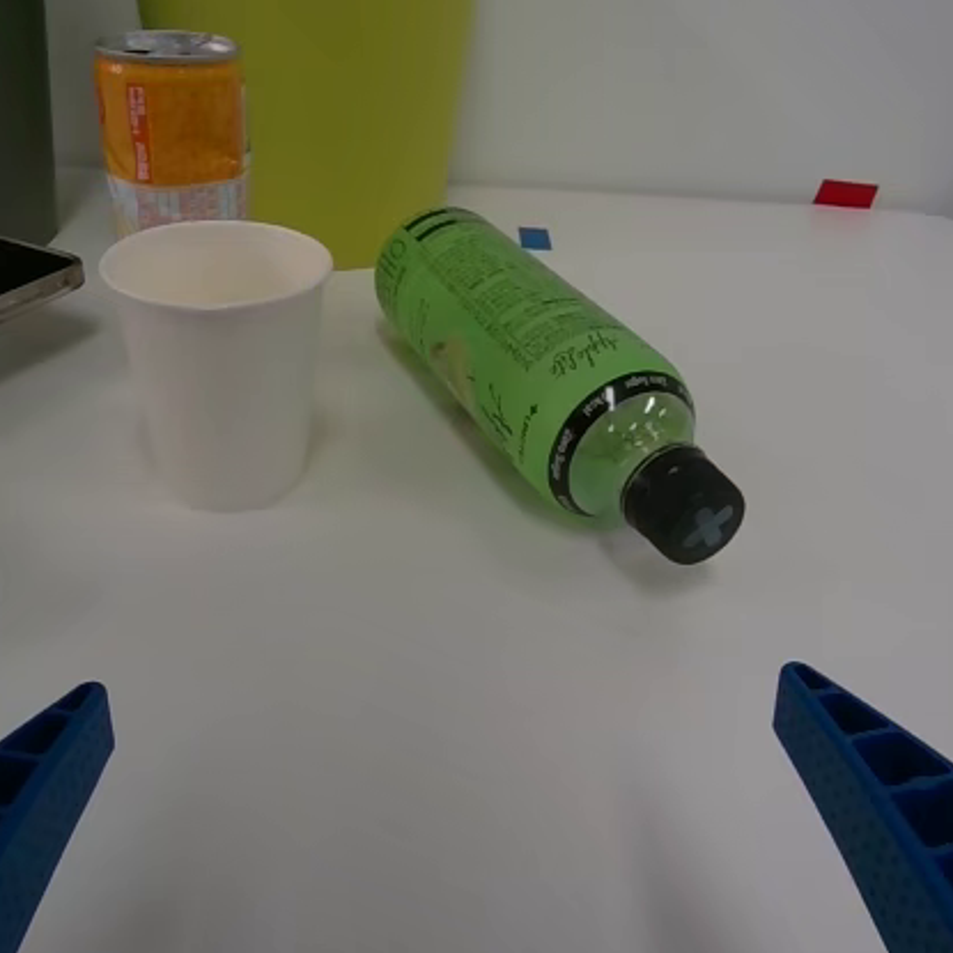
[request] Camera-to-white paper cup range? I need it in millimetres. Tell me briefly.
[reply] Depth: 268 millimeters.
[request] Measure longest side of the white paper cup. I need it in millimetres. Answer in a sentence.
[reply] I make the white paper cup about 97 millimeters.
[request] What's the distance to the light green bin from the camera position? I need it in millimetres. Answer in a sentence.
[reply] It's 411 millimeters away.
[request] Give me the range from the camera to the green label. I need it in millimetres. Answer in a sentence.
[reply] It's about 306 millimeters away.
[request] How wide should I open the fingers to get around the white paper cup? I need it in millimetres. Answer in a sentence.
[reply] That'd be about 63 millimeters.
